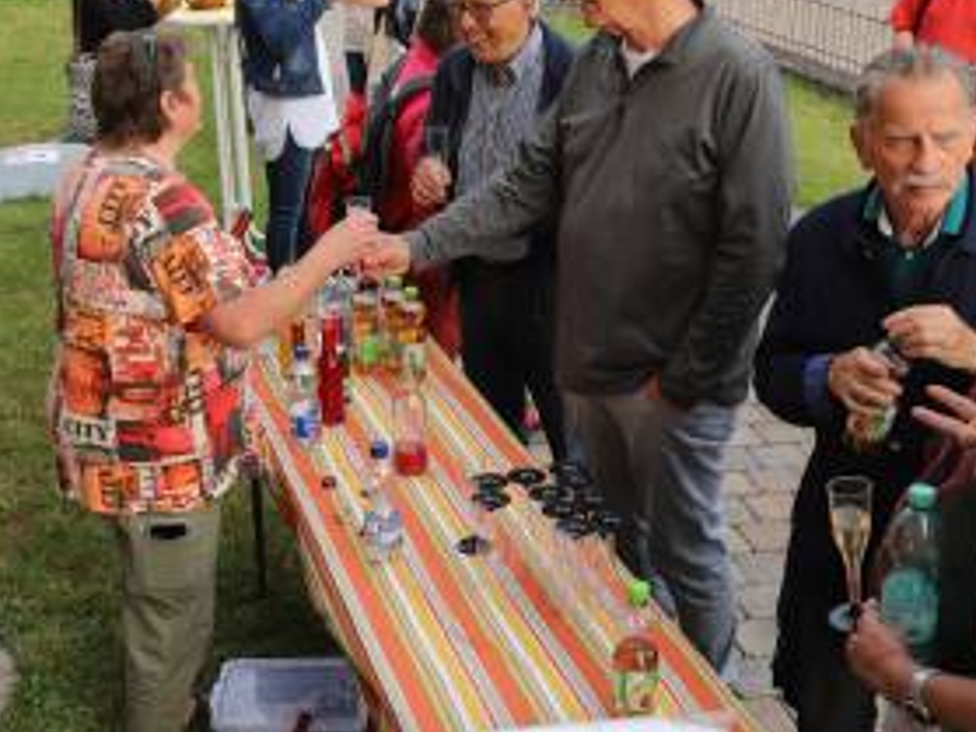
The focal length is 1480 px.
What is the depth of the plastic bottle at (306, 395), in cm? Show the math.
Endpoints: (298, 345), (307, 443)
Physical span ≈ 29.7 cm
Span in the image = √((307 - 298)² + (443 - 345)²) = 98 px
Distance from the camera = focal length × physical span / span in the image = 1480 × 29.7 / 98 = 448.5 cm
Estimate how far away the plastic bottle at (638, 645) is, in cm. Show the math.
Endpoints: (632, 576), (637, 715)
Physical span ≈ 28.9 cm
Span in the image = √((637 - 632)² + (715 - 576)²) = 139 px
Distance from the camera = focal length × physical span / span in the image = 1480 × 28.9 / 139 = 307.7 cm
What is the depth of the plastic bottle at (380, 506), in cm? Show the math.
Endpoints: (381, 435), (381, 563)
Physical span ≈ 31.7 cm
Span in the image = 563 - 435 = 128 px
Distance from the camera = focal length × physical span / span in the image = 1480 × 31.7 / 128 = 366.5 cm
